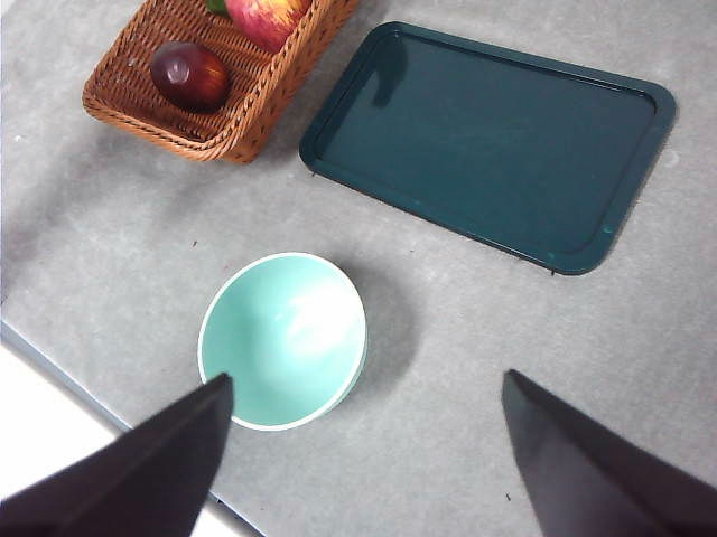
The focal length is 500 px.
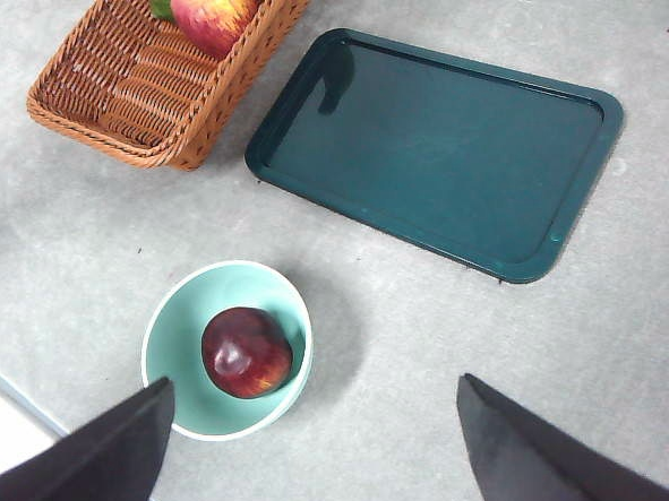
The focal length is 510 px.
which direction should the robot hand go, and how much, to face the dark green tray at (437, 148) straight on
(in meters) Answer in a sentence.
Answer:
Depth aside, aligning with the dark green tray at (437, 148) needs a move of 0.096m right and 0.015m up.
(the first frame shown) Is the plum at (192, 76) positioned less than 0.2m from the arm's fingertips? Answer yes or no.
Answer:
no
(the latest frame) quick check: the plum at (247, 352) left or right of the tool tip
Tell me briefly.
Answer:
Measured against the claw, the plum at (247, 352) lies left.
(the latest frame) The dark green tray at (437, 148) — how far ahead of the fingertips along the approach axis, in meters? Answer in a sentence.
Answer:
Moving straight along its axis, the tool tip reaches the level of the dark green tray at (437, 148) after 0.307m.
